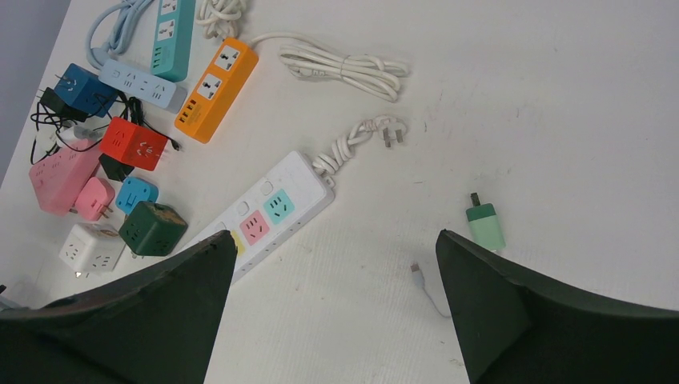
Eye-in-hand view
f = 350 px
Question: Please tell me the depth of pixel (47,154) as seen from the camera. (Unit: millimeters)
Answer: 626 millimeters

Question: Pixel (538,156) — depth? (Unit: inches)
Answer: 14.4 inches

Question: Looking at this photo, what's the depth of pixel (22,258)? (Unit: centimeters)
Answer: 62.1 centimeters

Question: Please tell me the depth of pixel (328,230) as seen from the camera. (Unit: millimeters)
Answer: 428 millimeters

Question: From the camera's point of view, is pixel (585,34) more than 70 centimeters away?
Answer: No

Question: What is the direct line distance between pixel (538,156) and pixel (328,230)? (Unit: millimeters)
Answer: 249 millimeters

